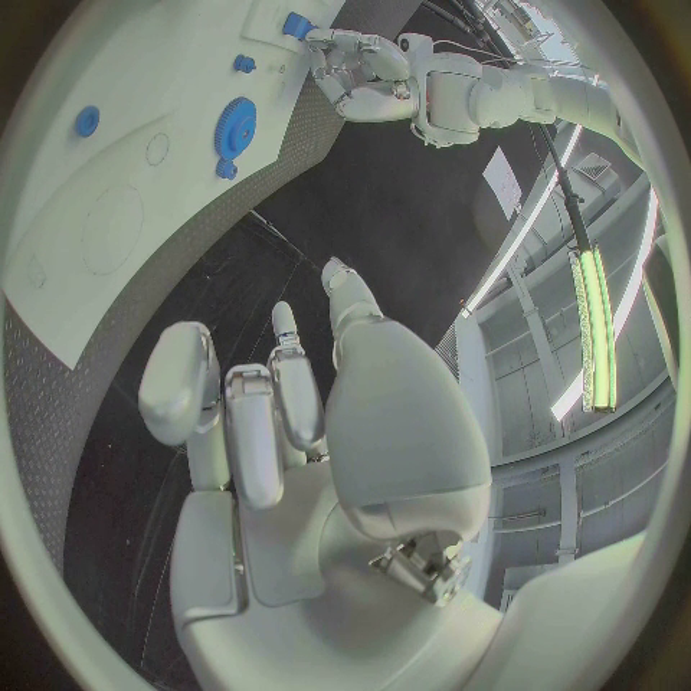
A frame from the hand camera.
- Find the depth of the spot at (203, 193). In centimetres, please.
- 17.3 centimetres.
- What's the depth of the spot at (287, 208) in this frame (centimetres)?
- 85.8 centimetres.
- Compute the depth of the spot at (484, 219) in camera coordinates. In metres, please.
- 0.810 metres.
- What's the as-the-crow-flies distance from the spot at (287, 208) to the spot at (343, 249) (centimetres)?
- 33.3 centimetres.
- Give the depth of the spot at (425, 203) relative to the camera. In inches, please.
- 32.3 inches.
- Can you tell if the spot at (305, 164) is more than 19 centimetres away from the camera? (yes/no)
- Yes.
